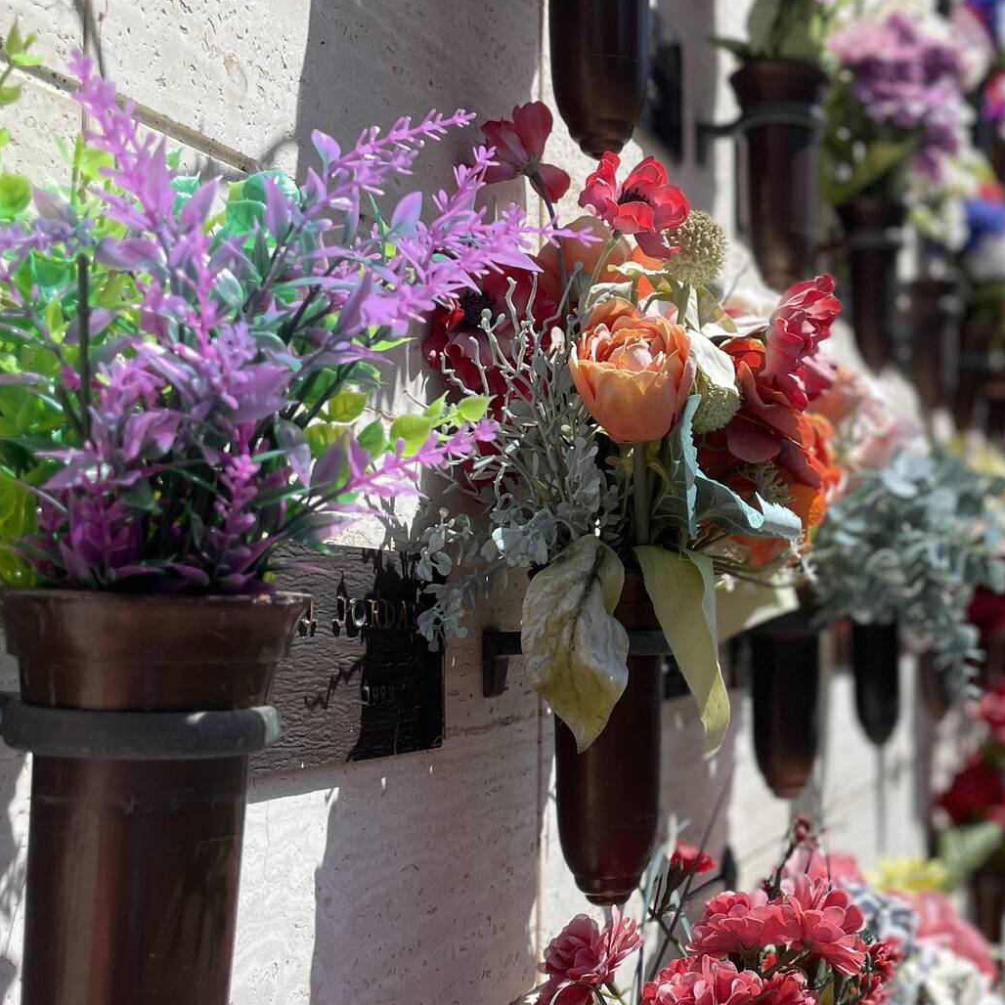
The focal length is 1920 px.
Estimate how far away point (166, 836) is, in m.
0.613
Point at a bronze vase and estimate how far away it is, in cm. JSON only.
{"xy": [131, 878], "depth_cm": 60.9}
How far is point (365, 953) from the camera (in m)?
0.851
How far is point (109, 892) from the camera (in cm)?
60.6
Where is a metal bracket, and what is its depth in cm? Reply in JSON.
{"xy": [59, 735], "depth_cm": 59.6}
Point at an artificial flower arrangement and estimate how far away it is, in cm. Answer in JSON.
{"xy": [147, 519], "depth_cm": 62.1}
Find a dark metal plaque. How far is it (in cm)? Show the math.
Pixel: (355, 664)
Edge pixels: (343, 762), (369, 549)
Span in the image = √((369 - 343)² + (762 - 549)²) = 215 px
Real span ≈ 9.3 cm
Distance = focal length × real span / span in the image = 1920 × 9.3 / 215 = 83.1 cm
